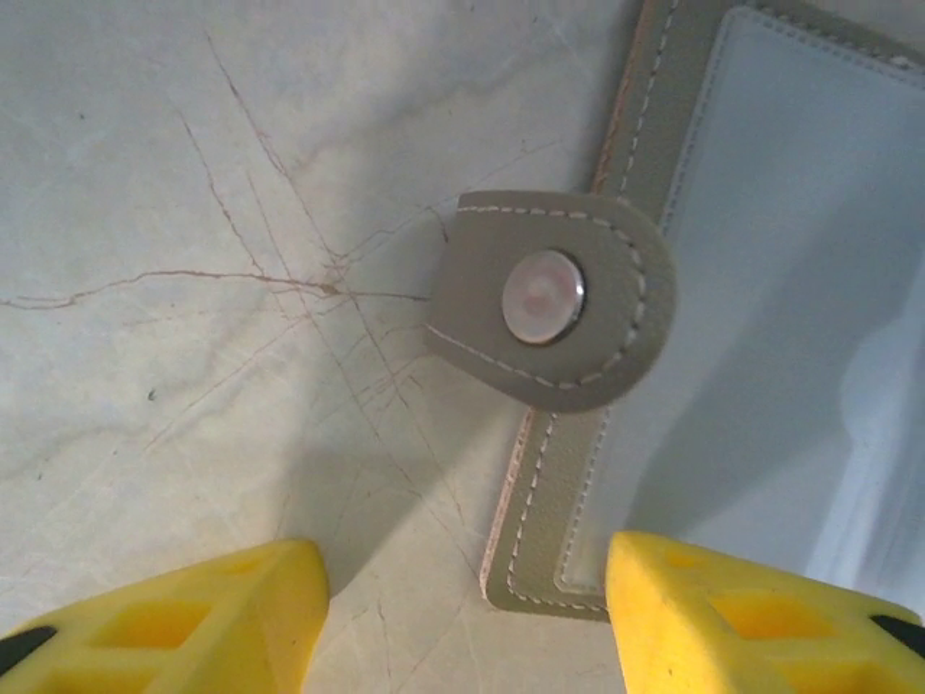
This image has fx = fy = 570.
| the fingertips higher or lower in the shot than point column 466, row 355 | lower |
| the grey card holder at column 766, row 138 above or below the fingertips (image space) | above |
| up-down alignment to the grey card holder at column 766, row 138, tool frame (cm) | 6 up |
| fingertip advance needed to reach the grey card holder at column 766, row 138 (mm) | 26 |
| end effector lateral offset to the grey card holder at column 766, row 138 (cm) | 5 to the right |
